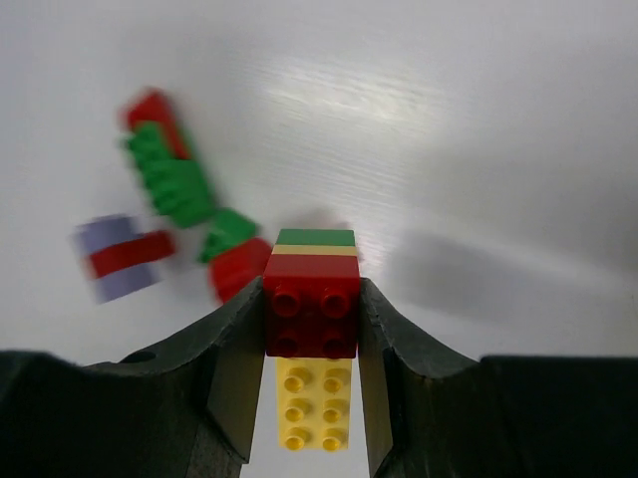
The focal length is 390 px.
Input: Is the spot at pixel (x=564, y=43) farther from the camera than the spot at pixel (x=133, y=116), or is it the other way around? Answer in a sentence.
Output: Looking at the spot at pixel (x=564, y=43) and the spot at pixel (x=133, y=116), the one further back is the spot at pixel (x=133, y=116).
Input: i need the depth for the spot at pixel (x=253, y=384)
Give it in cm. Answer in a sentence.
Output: Measured from the camera, the spot at pixel (x=253, y=384) is 11 centimeters away.
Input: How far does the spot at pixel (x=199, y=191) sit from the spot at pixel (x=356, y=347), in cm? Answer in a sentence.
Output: The distance from the spot at pixel (x=356, y=347) to the spot at pixel (x=199, y=191) is 21 centimeters.
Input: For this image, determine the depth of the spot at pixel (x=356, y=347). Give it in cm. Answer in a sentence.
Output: The spot at pixel (x=356, y=347) is at a depth of 14 centimeters.
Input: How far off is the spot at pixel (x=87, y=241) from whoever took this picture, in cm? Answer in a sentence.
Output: The camera depth at the spot at pixel (x=87, y=241) is 29 centimeters.
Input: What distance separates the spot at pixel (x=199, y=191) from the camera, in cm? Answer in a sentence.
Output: The range from the camera to the spot at pixel (x=199, y=191) is 30 centimeters.
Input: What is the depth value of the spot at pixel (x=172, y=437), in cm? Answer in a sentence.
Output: Looking through the camera, the spot at pixel (x=172, y=437) is about 6 centimeters away.
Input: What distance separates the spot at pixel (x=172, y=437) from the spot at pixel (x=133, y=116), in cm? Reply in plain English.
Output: Straight-line distance, the spot at pixel (x=172, y=437) to the spot at pixel (x=133, y=116): 29 centimeters.
